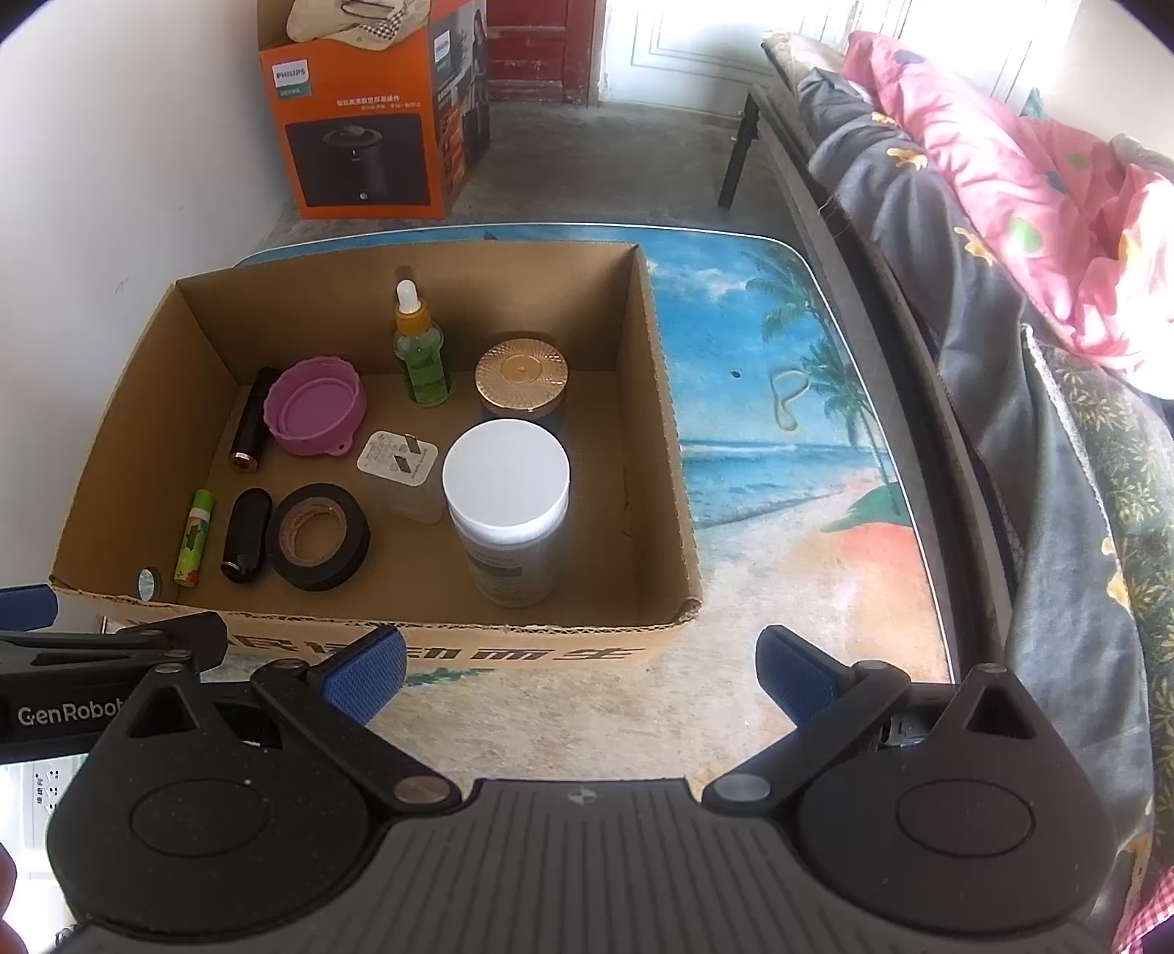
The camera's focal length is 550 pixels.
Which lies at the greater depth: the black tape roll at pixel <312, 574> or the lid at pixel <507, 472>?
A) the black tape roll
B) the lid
A)
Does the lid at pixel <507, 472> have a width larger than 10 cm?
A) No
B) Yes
A)
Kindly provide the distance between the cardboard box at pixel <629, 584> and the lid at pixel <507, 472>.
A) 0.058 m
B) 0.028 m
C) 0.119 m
C)
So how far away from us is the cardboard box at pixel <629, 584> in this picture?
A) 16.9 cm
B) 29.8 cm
B)
